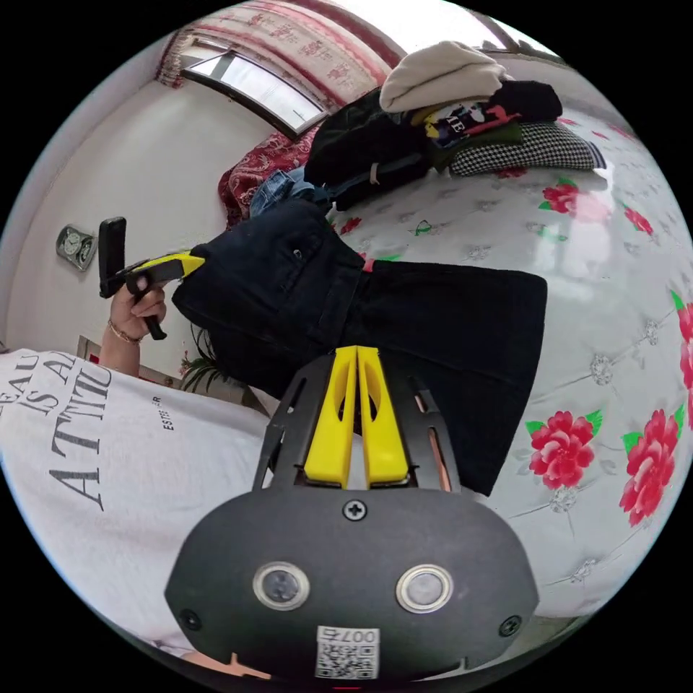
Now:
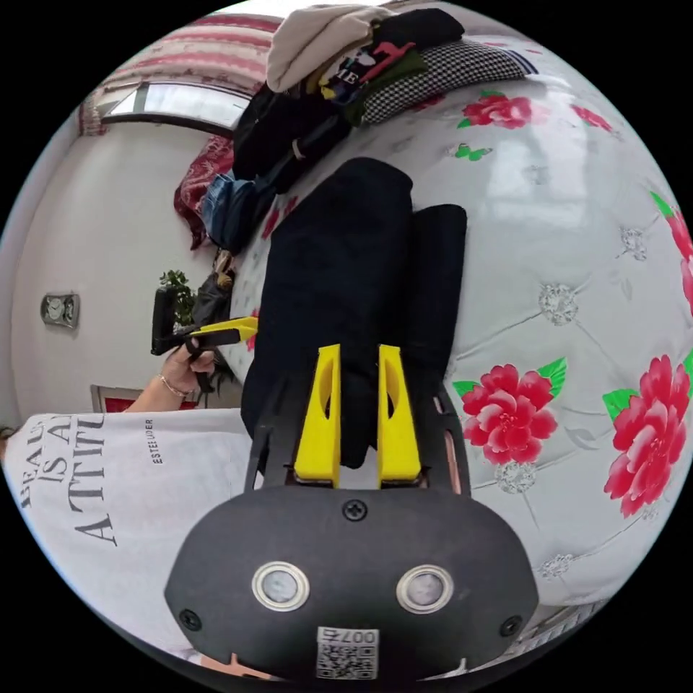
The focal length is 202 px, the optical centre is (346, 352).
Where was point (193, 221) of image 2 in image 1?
[232, 210]
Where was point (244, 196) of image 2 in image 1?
[301, 201]
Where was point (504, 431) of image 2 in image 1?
[559, 462]
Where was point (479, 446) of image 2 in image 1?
[540, 475]
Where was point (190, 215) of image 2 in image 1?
[232, 203]
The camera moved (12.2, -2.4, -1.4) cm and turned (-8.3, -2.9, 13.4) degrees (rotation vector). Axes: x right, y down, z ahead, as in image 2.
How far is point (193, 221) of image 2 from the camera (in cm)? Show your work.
Match in image 1: (232, 210)
Lens distortion: too large to triangulate
Depth by eye ~ 129.5 cm
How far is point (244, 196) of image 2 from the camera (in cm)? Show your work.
Match in image 1: (301, 201)
Lens distortion: too large to triangulate
Depth by eye ~ 66.0 cm
